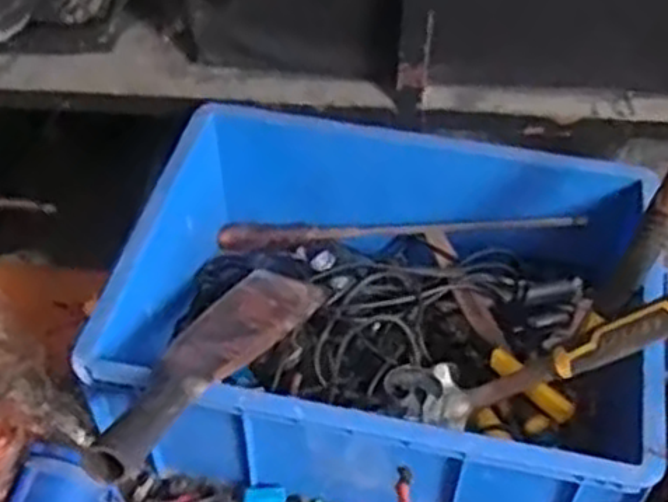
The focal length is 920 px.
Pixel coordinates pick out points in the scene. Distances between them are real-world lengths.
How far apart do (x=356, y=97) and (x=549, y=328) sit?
0.326 metres

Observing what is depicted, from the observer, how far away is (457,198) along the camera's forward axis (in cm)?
101.8

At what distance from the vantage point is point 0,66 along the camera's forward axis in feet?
3.264

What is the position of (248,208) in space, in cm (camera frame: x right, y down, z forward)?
(-10.0, -5.0, 108.0)

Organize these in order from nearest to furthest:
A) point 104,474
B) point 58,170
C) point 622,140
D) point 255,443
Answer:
point 104,474 < point 255,443 < point 622,140 < point 58,170

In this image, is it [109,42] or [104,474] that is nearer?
[104,474]

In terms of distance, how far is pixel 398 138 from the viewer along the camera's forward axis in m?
1.016

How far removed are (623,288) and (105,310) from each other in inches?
17.88

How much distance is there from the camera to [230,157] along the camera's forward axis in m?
1.036

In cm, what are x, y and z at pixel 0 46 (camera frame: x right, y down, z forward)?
(-35.2, -21.5, 97.8)

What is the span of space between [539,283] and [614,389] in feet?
0.519

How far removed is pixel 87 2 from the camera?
983mm

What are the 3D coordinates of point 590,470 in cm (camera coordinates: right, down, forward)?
(19.8, 16.9, 70.1)

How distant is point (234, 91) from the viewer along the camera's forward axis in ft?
3.330

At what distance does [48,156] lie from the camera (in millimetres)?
1942

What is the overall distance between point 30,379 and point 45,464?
18.2 cm

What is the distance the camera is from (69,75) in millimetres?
1026

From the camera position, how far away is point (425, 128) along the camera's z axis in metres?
1.011

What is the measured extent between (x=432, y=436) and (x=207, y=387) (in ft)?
0.594

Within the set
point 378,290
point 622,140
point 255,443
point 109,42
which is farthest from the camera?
point 622,140

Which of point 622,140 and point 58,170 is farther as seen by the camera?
point 58,170

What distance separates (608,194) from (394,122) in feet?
0.788

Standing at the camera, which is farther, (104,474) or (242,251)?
(242,251)
